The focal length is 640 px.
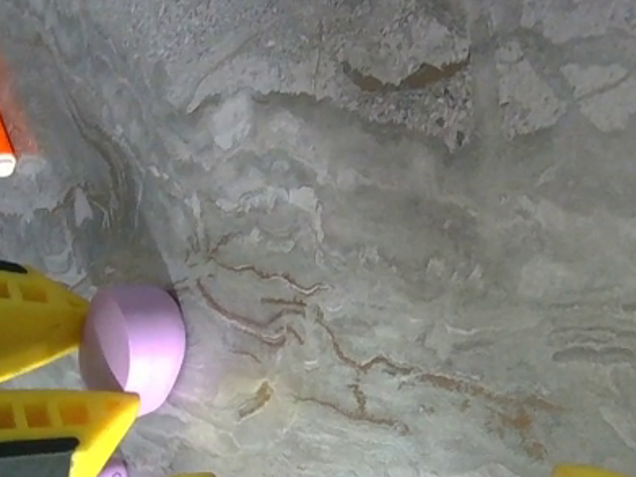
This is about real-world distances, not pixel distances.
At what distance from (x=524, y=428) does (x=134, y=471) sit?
0.22m

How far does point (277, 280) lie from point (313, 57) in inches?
2.66

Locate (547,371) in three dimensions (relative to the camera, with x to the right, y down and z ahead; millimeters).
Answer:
(48, 28, 129)

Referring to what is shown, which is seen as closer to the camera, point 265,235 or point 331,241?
point 331,241

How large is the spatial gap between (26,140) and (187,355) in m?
0.18

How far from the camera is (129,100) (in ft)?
0.86

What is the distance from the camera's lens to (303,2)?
177 millimetres

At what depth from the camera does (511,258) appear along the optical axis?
0.438ft

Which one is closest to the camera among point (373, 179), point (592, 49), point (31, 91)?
point (592, 49)

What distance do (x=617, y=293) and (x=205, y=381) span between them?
163mm

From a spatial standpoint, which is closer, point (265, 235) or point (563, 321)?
point (563, 321)

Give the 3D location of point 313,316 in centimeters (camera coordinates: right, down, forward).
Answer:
(-0.1, 2.3, 18.7)

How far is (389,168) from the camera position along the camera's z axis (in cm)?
15.8

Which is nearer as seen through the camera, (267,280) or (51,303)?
(267,280)

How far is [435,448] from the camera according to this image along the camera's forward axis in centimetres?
15.5

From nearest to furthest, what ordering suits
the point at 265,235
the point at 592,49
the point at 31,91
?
the point at 592,49 < the point at 265,235 < the point at 31,91

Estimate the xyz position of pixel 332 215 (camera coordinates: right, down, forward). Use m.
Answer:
(0.004, -0.006, 0.176)

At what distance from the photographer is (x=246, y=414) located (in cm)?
21.9

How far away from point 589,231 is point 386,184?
0.06 m

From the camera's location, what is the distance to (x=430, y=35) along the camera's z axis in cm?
14.5

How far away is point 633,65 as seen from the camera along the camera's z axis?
0.11m

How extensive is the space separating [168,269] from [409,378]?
12.5 centimetres

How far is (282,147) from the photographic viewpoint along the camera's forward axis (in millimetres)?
190
